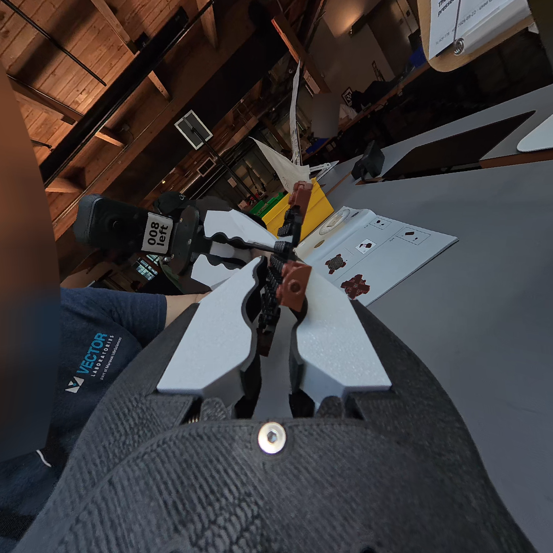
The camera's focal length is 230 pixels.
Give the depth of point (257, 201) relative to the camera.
Roughly 4.49 meters.
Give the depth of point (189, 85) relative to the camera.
Roughly 4.36 meters.
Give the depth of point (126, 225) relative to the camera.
Roughly 0.21 meters.
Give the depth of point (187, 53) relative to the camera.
Roughly 4.17 meters.
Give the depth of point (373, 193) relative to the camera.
Roughly 0.52 meters.
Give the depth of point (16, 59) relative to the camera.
Roughly 2.37 meters.
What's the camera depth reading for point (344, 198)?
Roughly 0.65 meters.
